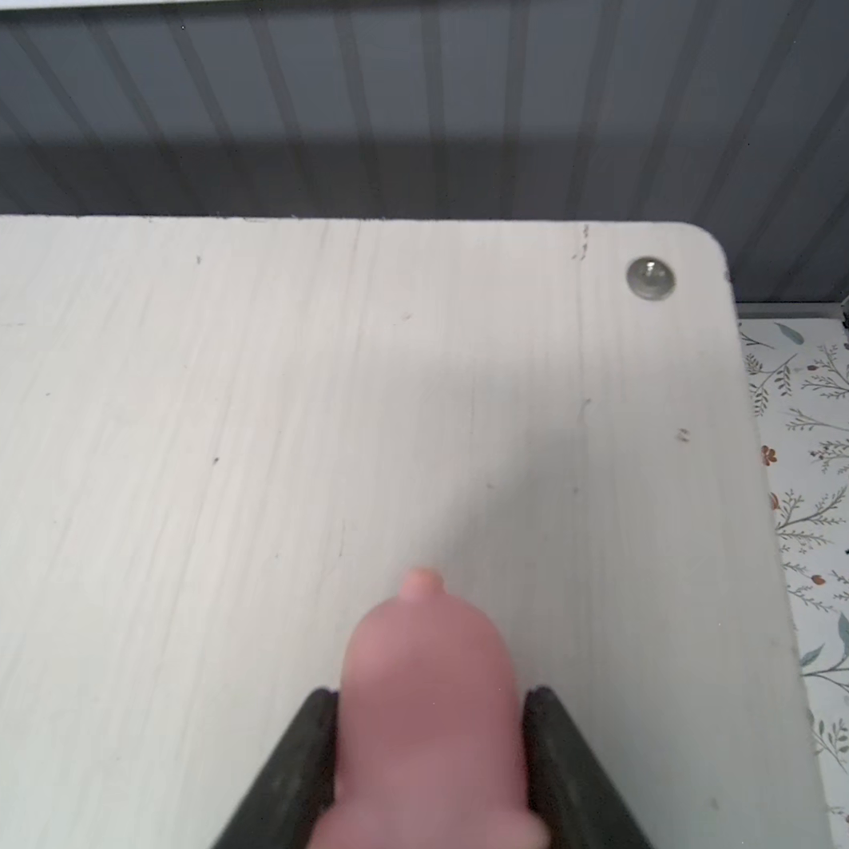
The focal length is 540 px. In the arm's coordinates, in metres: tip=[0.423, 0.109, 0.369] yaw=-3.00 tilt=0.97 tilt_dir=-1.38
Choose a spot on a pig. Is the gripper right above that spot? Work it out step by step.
Pig: at (405, 799)
Going straight down, the gripper lands at: (428, 717)
Error right in the image ≈ -0.001 m
Error up in the image ≈ -0.009 m
Image right, in the arm's axes = (cos(yaw), sin(yaw)) = (cos(-3.00), sin(-3.00)) = (-0.990, -0.141)
Image up, in the arm's axes = (-sin(yaw), cos(yaw)) = (0.141, -0.990)
Move = error right × image right + error up × image up = -0.001 × (-0.990, -0.141) + (-0.009) × (0.141, -0.990) = (0.000, 0.009) m
New position = tip + move = (0.423, 0.109) + (0.000, 0.009) = (0.423, 0.118) m
Distance to move = √(0.000² + 0.009²) = 0.009 m
Lined up (within 0.02 m)? 0.009 < 0.02, so yes
